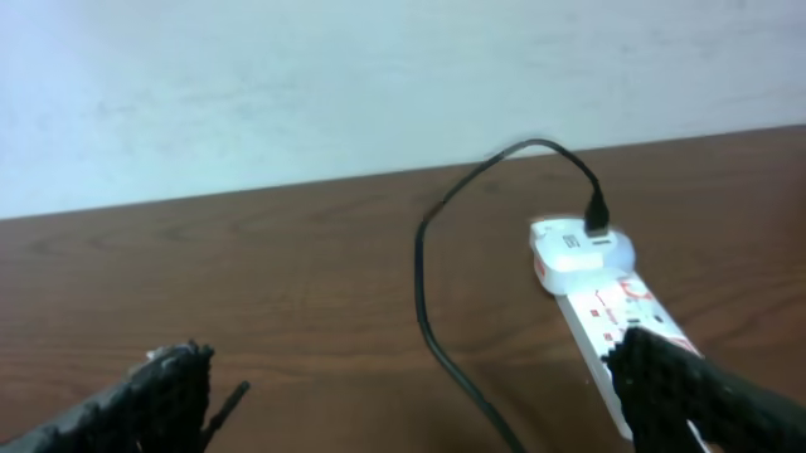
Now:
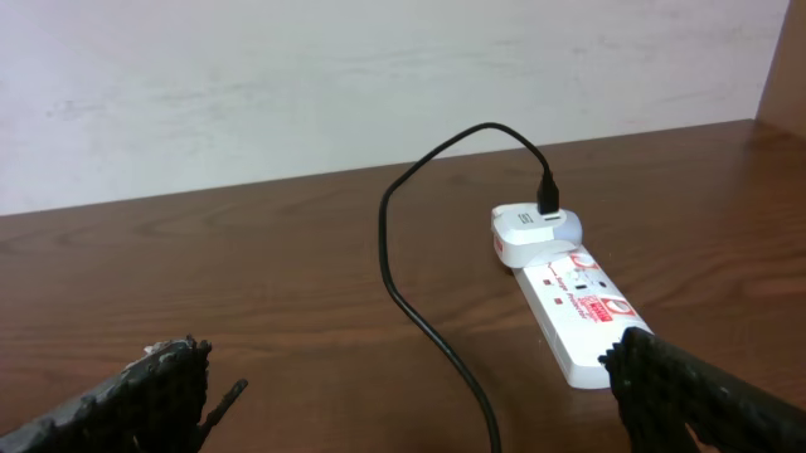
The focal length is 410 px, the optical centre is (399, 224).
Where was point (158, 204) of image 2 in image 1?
[187, 206]
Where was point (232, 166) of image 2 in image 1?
[260, 169]
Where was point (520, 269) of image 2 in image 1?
[564, 296]
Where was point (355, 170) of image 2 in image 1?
[385, 174]
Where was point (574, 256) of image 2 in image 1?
[625, 283]
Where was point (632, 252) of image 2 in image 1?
[689, 277]
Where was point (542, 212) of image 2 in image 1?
[589, 232]
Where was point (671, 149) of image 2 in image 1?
[730, 156]
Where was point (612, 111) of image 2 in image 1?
[662, 113]
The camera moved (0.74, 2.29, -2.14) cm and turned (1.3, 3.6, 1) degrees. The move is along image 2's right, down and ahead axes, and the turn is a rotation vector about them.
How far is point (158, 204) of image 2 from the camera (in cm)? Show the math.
Match in image 1: (187, 206)
Lens distortion: small
With the camera's turn undone = (187, 206) rotated by (-1.3, -3.6, -1) degrees = (153, 219)
Shift in y = 219 - 204 = 15 px
Pixels from centre = 219 - 224 = -5 px
Depth = (focal length * move down - pixels from centre * move ahead) / shift = (410 * 2.29 - (-5) * (-2.14)) / 15 = (938.9 - 10.7) / 15 = 928.2 / 15 = 61.9 cm
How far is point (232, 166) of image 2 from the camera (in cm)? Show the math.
Match in image 1: (260, 169)
Lens distortion: small
With the camera's turn undone = (260, 169) rotated by (-1.3, -3.6, -1) degrees = (230, 180)
Shift in y = 180 - 166 = 14 px
Pixels from centre = 180 - 224 = -44 px
Depth = (focal length * move down - pixels from centre * move ahead) / shift = (410 * 2.29 - (-44) * (-2.14)) / 14 = (938.9 - 94.16) / 14 = 844.74 / 14 = 60.3 cm
